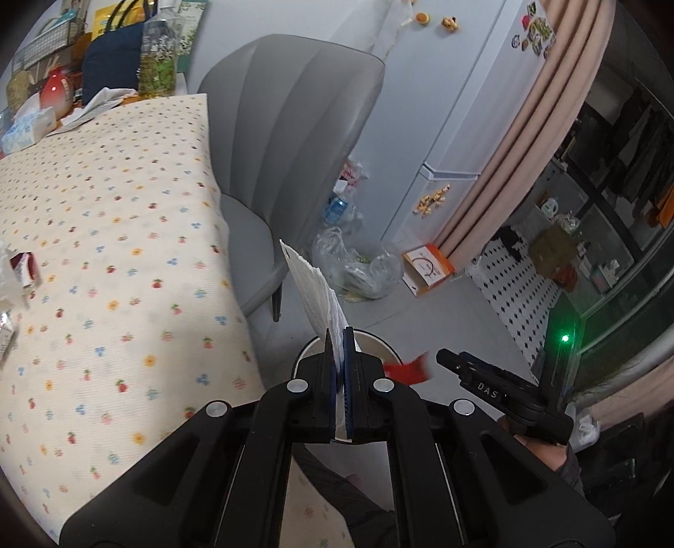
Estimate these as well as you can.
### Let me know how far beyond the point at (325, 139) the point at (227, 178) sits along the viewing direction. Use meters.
approximately 0.22 m

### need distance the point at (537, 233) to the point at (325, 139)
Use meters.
approximately 2.76 m

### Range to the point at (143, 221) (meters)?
approximately 0.17 m

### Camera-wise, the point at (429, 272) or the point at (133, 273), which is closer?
the point at (133, 273)

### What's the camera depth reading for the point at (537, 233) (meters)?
approximately 2.14 m

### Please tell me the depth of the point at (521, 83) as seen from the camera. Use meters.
approximately 0.63 m

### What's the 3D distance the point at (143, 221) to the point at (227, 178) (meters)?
approximately 0.53 m

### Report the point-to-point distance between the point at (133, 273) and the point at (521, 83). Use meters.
approximately 1.26 m

